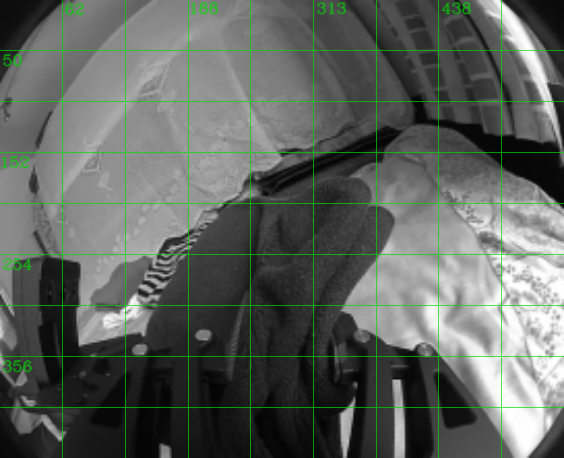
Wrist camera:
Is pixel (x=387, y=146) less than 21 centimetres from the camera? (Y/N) N
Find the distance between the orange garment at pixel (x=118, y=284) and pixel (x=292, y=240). 59.5 centimetres
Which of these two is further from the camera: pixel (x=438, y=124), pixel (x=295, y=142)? pixel (x=295, y=142)
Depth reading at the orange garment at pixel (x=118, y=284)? 46.6 centimetres
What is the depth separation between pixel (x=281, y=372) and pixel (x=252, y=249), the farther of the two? 6.2 centimetres
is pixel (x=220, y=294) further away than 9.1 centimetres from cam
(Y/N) Y
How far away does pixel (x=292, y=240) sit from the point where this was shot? 11.4 centimetres
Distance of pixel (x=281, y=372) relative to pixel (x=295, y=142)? 58.0 centimetres
